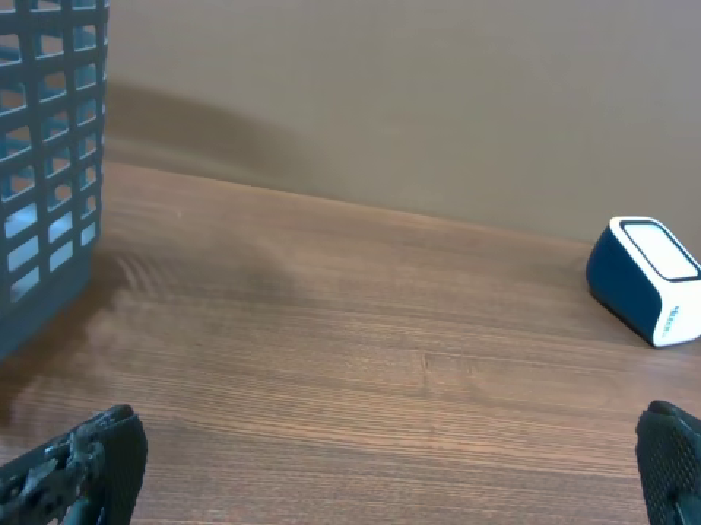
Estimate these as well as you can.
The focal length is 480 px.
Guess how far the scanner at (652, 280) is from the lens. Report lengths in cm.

42.6

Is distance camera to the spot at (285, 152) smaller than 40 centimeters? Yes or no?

no

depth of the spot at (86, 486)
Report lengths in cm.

8.2

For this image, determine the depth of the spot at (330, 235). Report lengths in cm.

53.6

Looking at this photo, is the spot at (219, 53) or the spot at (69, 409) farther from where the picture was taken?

spot at (219, 53)

